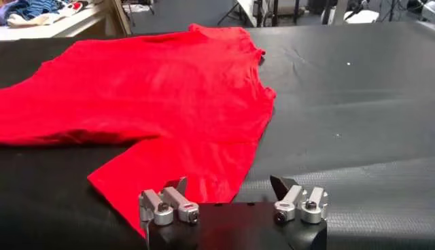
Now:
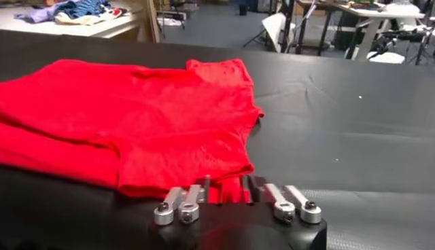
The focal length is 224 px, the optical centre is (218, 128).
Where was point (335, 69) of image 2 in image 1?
[318, 37]
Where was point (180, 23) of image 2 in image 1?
[148, 8]
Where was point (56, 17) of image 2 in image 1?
[8, 20]
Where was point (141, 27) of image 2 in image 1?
[107, 19]
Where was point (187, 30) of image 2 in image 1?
[158, 14]
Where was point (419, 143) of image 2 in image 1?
[414, 103]
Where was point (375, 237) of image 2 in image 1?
[388, 210]
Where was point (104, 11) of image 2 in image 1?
[62, 6]
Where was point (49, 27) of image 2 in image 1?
[3, 33]
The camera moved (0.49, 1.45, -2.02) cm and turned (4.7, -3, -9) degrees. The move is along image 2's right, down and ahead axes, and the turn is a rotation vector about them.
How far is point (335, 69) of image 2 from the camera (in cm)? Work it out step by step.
In image 1: (318, 37)
Lens distortion: small
Corrected for the turn = (318, 37) rotated by (-4.7, 3, 9) degrees = (341, 73)
Disparity in x = 341 - 335 = 6 px, too small to triangulate
Depth ≈ 56.9 cm
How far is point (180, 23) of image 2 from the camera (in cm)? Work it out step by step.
In image 1: (148, 8)
Lens distortion: small
Corrected for the turn = (148, 8) rotated by (-4.7, 3, 9) degrees = (180, 24)
Disparity in y = 24 - 23 = 1 px, too small to triangulate
Depth ≈ 446.1 cm
